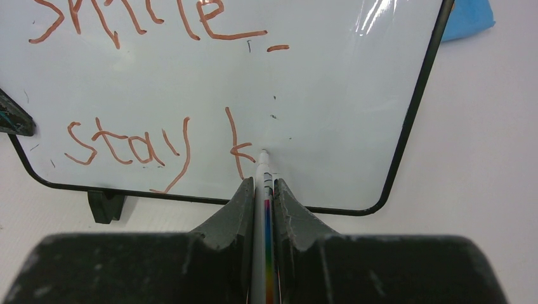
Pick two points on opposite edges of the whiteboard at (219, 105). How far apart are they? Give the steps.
Actual span ≈ 26.9 cm
Edge pixels: (20, 105), (408, 105)
Apparent span = 408 − 20 = 388 px
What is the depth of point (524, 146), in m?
0.290
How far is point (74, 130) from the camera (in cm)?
20.4
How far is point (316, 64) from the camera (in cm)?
16.5
